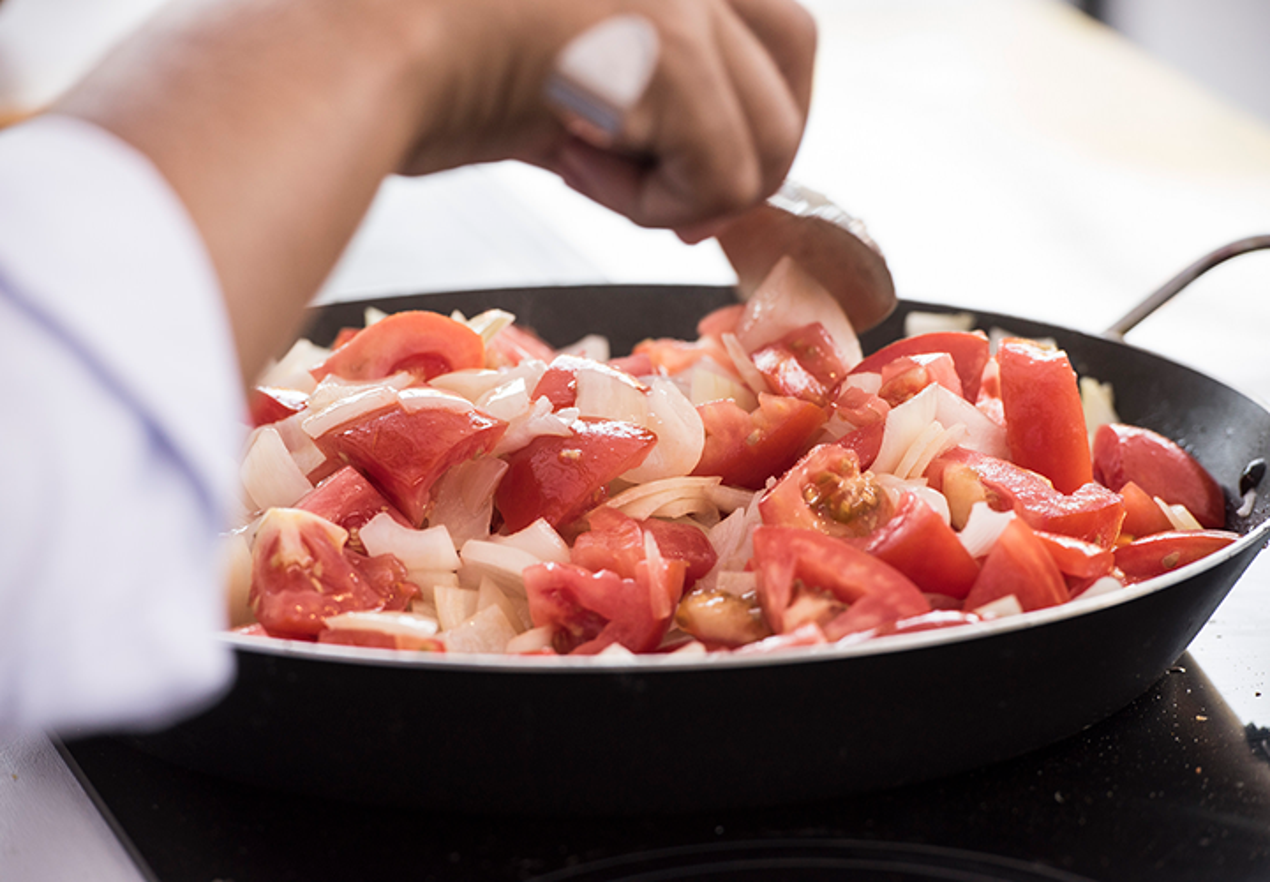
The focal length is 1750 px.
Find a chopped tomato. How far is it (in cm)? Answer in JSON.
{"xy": [1038, 498], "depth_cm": 48.8}
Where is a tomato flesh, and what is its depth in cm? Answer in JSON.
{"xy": [1157, 471], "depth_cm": 55.7}
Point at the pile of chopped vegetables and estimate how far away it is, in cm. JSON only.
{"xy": [688, 487], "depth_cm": 50.5}
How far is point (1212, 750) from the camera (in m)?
0.46
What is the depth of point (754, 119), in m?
0.38
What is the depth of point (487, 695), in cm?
39.4
